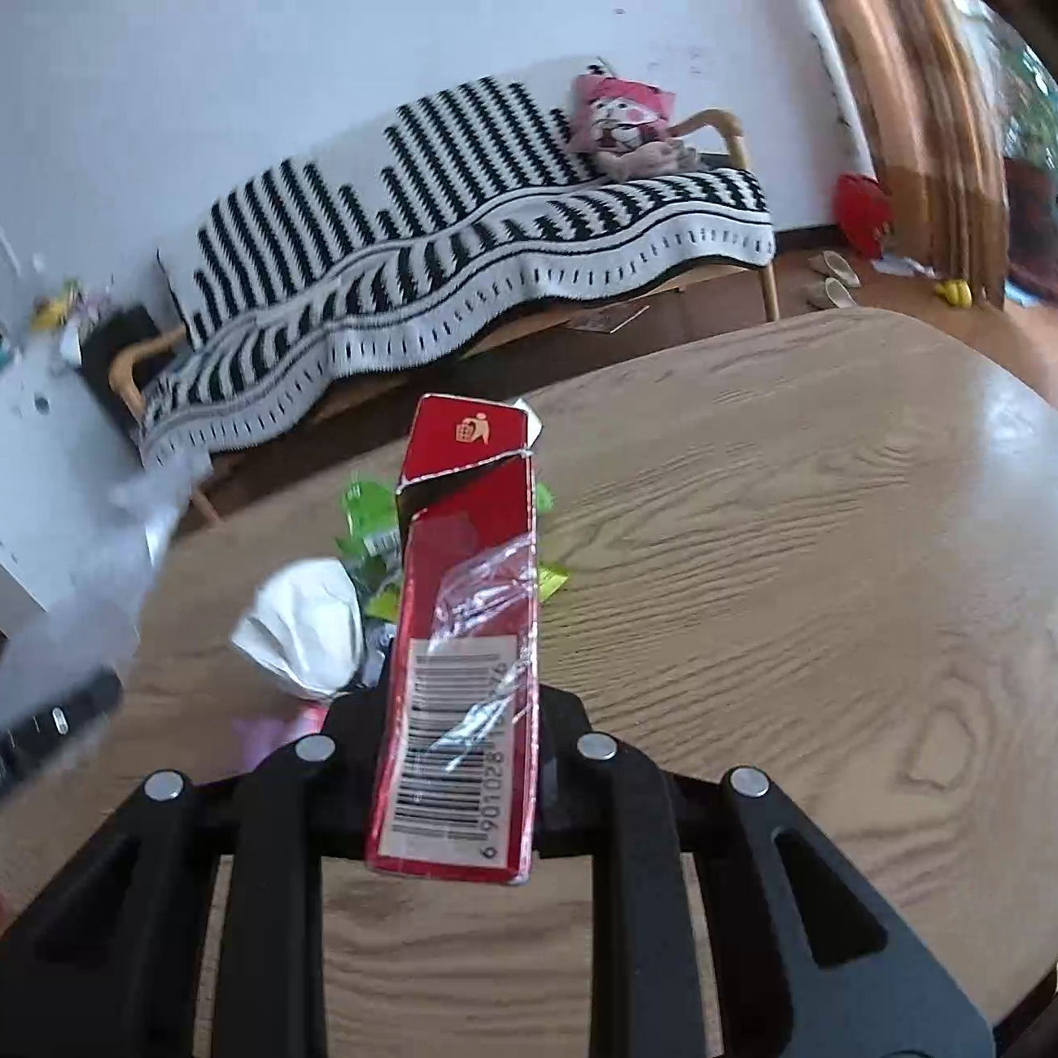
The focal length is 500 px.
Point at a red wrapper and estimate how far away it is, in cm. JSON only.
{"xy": [455, 780], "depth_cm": 6.9}
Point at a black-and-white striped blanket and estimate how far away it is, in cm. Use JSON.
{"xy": [333, 262], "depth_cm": 130.1}
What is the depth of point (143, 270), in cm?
140.0
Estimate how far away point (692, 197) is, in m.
0.803
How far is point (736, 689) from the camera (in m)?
0.190
